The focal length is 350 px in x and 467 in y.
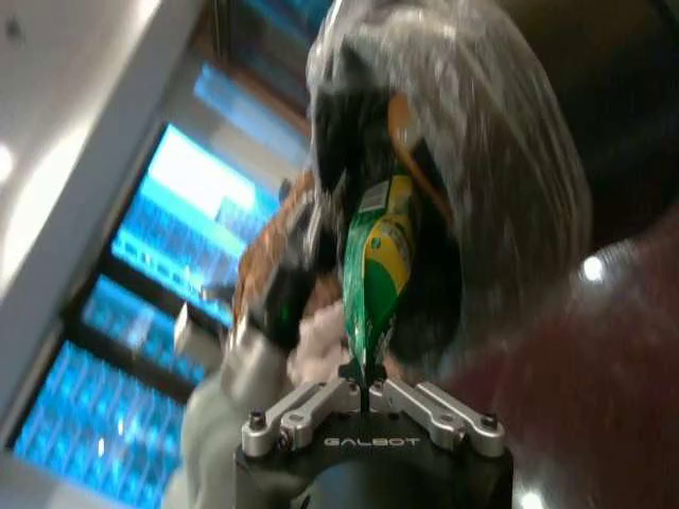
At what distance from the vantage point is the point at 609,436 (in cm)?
42.9

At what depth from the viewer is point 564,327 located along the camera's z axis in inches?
21.78

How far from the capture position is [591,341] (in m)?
0.504

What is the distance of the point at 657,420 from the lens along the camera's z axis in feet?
1.301

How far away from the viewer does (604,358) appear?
0.477 meters

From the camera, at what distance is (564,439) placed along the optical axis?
1.564 ft

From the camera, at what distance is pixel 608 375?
462 millimetres

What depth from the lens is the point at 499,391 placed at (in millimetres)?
622

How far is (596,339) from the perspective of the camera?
498 millimetres
